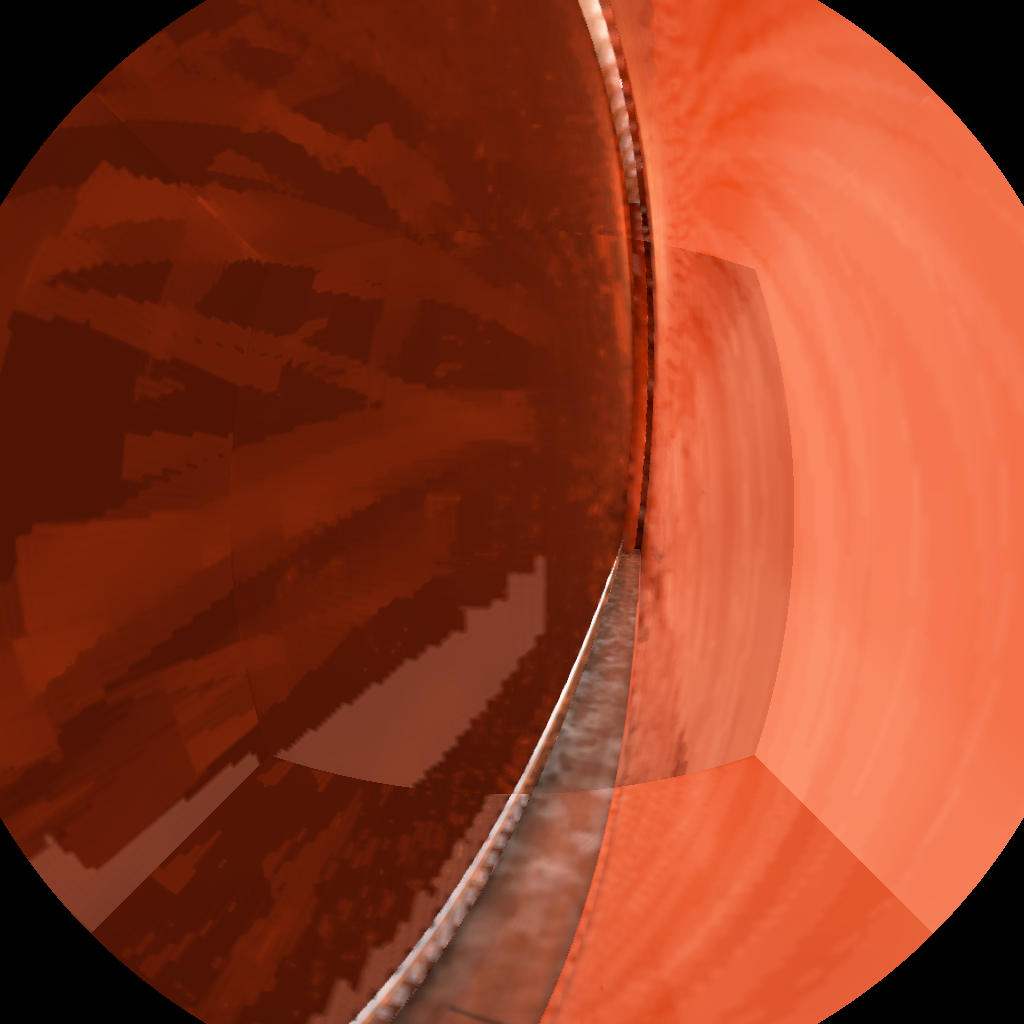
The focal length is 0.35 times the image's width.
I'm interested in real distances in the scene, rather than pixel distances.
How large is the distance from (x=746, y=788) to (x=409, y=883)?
222 millimetres

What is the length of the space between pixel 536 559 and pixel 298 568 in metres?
0.254

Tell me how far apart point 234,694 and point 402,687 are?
8.5 centimetres

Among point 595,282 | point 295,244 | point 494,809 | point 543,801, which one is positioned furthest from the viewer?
point 595,282

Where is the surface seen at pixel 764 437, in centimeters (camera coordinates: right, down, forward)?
(12.7, -3.8, 14.8)

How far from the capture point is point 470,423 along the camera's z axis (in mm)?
179

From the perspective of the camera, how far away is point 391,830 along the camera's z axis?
0.425ft

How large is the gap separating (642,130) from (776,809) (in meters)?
2.038

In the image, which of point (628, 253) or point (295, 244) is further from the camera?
point (628, 253)

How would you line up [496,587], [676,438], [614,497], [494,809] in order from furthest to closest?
[614,497] > [676,438] > [494,809] > [496,587]

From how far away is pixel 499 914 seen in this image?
0.234m

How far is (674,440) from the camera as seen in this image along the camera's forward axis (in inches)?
26.18

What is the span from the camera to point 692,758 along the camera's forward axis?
167mm

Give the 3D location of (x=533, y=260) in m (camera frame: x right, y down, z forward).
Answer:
(0.017, -0.198, 0.234)

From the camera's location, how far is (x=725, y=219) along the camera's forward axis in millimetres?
165

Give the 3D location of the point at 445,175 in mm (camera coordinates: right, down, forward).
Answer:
(-31, -158, 114)

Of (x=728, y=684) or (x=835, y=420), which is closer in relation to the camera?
(x=835, y=420)

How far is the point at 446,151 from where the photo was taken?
0.357 feet

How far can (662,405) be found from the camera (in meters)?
1.185

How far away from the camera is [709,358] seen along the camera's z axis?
293 millimetres

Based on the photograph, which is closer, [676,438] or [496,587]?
[496,587]

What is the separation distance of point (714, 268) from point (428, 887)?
1.858 ft

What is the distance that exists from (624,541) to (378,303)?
252.7 centimetres
